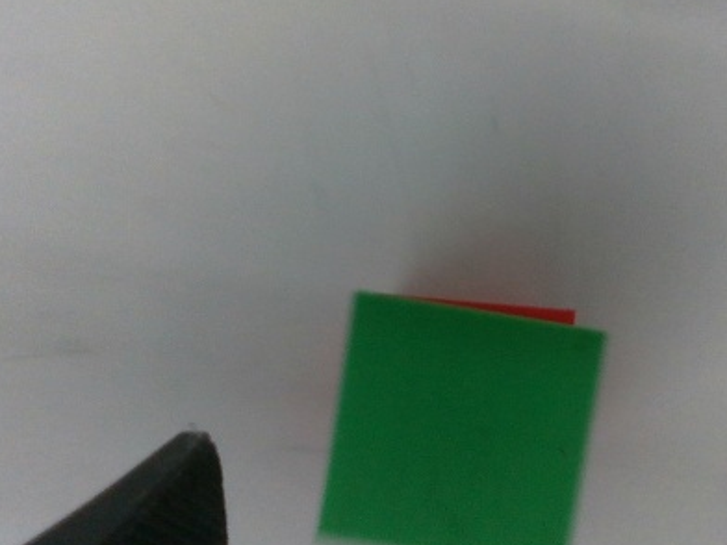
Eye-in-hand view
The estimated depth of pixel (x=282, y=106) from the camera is 24.9 cm.
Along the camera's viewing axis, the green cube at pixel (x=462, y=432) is 15.6 cm out.
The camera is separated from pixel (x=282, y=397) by 24.5 cm.
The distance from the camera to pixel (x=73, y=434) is 24.6 cm.
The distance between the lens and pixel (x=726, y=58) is 24.9 cm.
